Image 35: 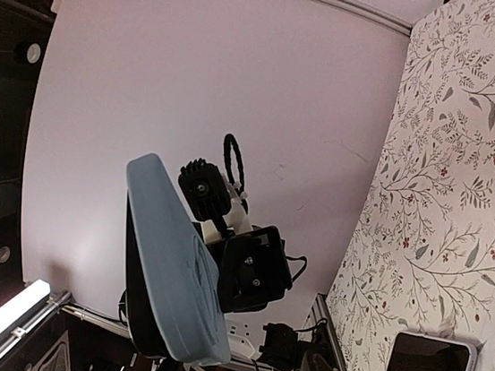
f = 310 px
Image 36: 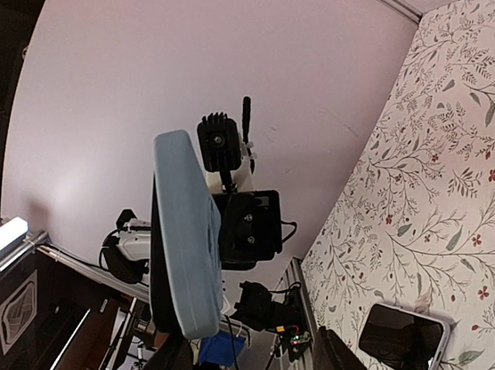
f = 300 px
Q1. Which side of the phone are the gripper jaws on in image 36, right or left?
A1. Left.

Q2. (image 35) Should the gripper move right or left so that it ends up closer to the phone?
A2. Right.

